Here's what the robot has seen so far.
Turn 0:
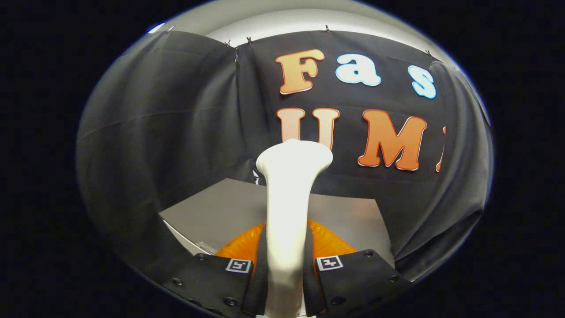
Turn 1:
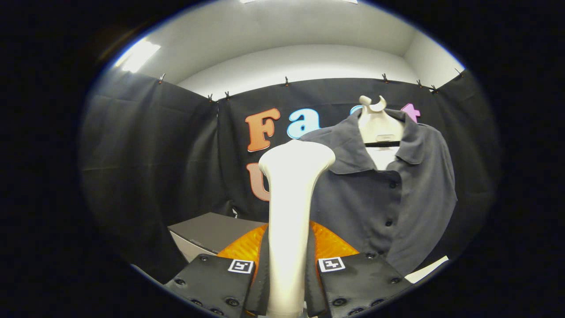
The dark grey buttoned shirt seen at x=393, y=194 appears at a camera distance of 20 centimetres.
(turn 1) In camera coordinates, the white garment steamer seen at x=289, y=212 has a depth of 11 centimetres.
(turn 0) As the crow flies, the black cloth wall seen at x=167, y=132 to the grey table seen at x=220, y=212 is 50 centimetres.
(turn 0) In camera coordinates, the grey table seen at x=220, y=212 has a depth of 29 centimetres.
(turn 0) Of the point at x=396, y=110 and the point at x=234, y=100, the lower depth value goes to the point at x=396, y=110.
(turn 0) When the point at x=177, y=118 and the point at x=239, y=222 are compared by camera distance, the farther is the point at x=177, y=118.
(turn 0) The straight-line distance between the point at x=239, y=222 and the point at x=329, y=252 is 23 centimetres.
